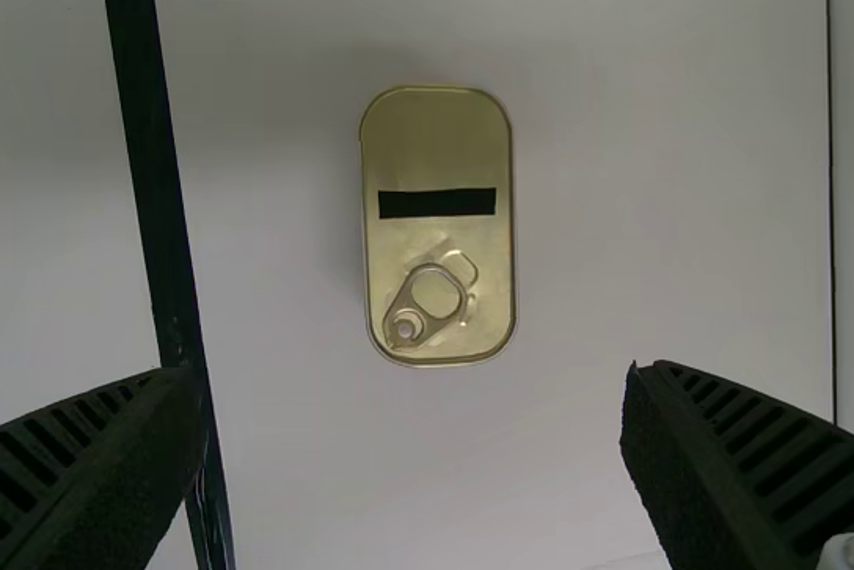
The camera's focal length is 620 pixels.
1. Is the gold-lidded tin small enough across to fit a 3 cm opening? Return a boolean.
False
2. So how far away from us is the gold-lidded tin in this picture (centimeters)? Reply in plain English.
I'd estimate 22.8 cm.
3. How far does the gold-lidded tin extend at its longest (centimeters)? Reply in plain English.
My estimate is 10.0 cm.
